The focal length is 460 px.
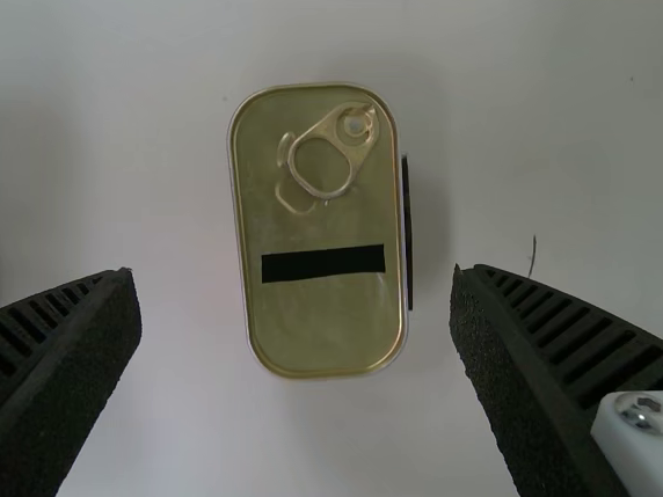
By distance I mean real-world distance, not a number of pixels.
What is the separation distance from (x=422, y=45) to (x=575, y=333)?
0.147 meters

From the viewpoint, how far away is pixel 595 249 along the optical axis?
207 mm

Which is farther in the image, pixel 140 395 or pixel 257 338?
pixel 140 395

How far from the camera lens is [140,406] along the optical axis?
21.4cm

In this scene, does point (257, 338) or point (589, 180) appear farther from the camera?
point (589, 180)

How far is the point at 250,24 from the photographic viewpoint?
0.187 metres

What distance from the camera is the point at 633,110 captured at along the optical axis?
197mm

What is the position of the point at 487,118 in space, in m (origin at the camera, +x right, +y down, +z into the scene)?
(0.067, -0.056, 0.196)

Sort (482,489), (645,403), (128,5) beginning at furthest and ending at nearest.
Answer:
(482,489)
(128,5)
(645,403)

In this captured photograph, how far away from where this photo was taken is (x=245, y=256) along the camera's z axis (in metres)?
0.157

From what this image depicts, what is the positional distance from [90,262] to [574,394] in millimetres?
197

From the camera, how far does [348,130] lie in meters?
0.153

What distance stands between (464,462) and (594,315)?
0.170 m

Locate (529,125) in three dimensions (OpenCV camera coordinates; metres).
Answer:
(0.086, -0.053, 0.197)

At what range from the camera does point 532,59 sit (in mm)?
193

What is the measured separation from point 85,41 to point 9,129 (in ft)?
0.163

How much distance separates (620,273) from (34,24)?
27.7 cm

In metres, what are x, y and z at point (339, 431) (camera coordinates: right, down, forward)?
(0.004, 0.089, 0.220)

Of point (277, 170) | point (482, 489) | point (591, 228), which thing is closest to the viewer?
point (277, 170)

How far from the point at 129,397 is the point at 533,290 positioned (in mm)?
190

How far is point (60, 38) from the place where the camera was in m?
0.185

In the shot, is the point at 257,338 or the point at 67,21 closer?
the point at 257,338

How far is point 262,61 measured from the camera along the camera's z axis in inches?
7.48
